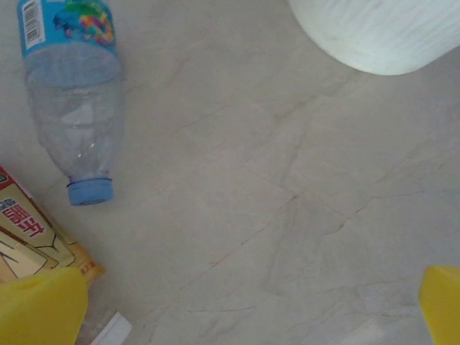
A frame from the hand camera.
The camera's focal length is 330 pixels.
Q: Does a rightward nudge carry the white cap located at (109,336) toward the centre or away from the centre of the image?
A: Toward the centre
Q: Would the white cap located at (109,336) sit on the right once the photo is rotated through 180 degrees?
A: Yes
